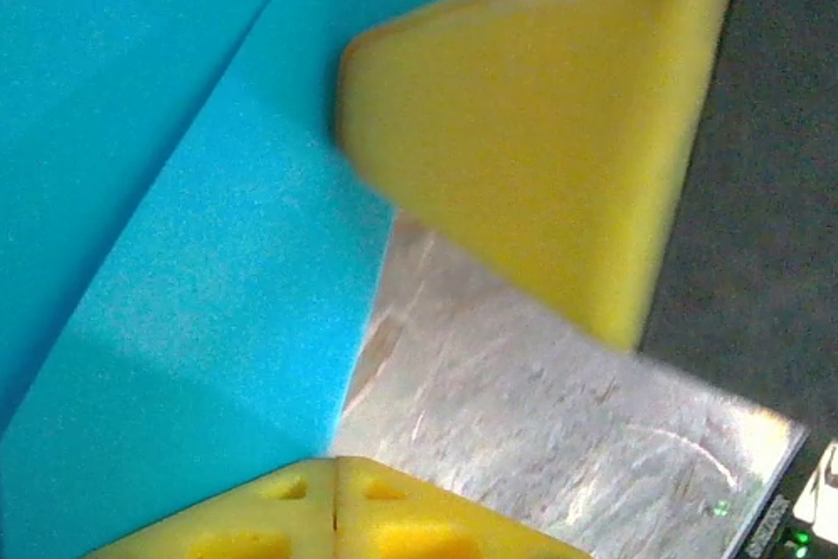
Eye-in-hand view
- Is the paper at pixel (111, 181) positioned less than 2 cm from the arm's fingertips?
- No.
